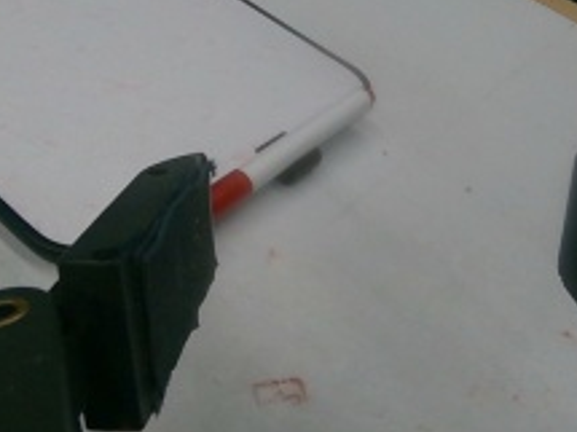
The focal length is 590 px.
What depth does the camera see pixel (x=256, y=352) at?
6.4 inches.
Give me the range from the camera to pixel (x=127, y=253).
2.8 inches.
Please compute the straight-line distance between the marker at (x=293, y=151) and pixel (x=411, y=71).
4.1 inches.
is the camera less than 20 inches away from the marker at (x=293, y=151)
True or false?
True.
